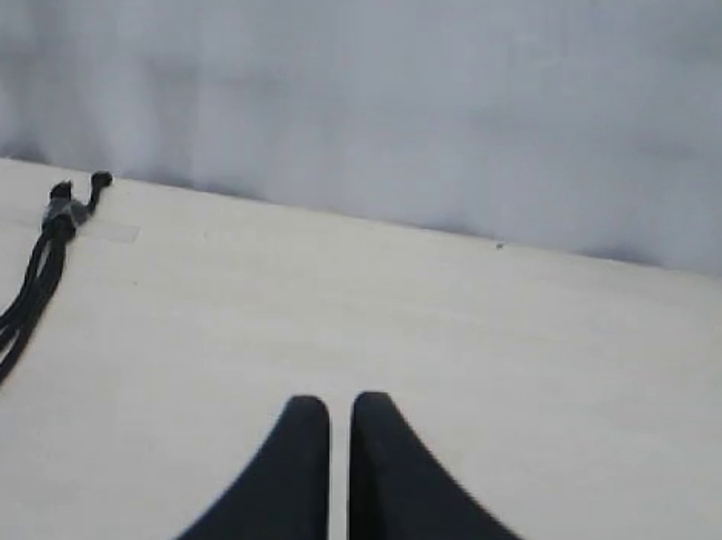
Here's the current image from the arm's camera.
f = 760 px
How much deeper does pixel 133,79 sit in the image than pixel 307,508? 60.9cm.
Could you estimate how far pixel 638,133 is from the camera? 70.1cm.
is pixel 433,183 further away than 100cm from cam No.
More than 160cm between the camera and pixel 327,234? No.
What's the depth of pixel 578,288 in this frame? 68.1cm.
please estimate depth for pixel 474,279 66.3cm.
